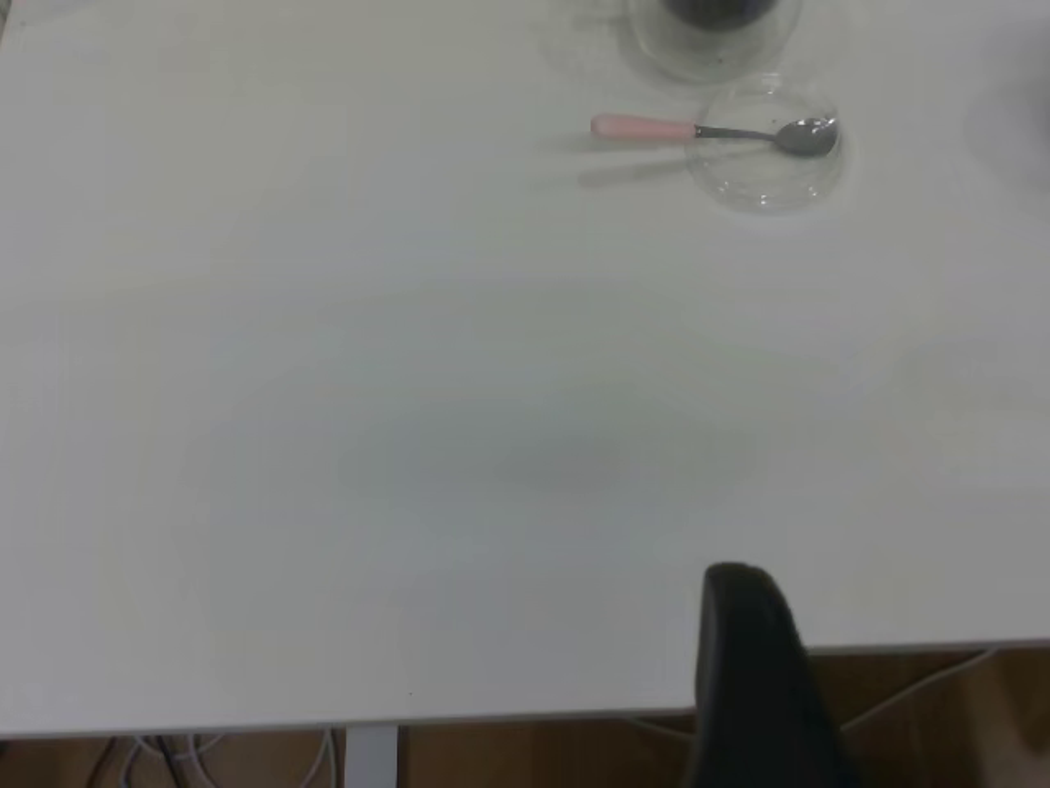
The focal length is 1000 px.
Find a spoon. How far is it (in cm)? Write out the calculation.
Pixel: (814, 135)
Edge pixels: (592, 134), (835, 138)
Span in the image = √((835 − 592)² + (138 − 134)²) = 243 px
Actual span ≈ 13.6 cm
Distance from the camera = focal length × actual span ÷ span in the image = 1000 × 13.6 ÷ 243 = 56.0 cm
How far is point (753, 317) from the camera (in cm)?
52.6
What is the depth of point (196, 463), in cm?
49.8
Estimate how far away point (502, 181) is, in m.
0.567
